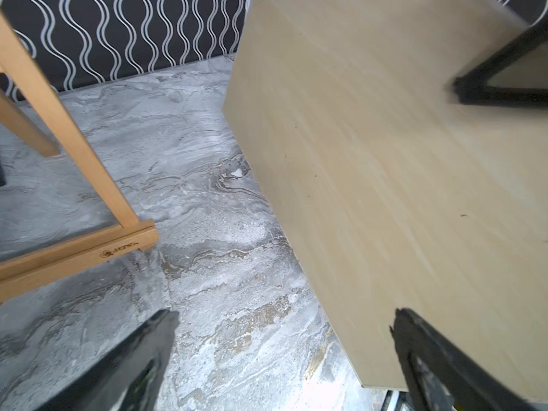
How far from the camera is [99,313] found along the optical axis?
0.970ft

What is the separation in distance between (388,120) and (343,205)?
3.64 inches

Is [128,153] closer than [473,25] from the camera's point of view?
No

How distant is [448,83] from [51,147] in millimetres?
493

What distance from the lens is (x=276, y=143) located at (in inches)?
12.76

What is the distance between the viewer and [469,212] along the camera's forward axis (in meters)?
0.156

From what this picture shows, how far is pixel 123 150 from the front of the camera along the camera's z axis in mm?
407

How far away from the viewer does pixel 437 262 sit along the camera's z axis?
17.9 centimetres

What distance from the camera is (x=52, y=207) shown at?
1.104ft

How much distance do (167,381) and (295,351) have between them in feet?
0.523

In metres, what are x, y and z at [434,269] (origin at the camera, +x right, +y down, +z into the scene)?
(0.131, 0.048, 0.183)

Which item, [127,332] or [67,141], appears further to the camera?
[127,332]

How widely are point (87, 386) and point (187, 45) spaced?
62.9cm

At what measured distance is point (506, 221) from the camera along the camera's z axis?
14.1cm

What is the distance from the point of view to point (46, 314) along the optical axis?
0.930ft

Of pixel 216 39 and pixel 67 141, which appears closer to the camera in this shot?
pixel 67 141

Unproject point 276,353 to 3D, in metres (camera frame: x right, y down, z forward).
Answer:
(0.005, 0.187, 0.322)

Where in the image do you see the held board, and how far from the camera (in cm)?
(408, 177), 18.4 cm
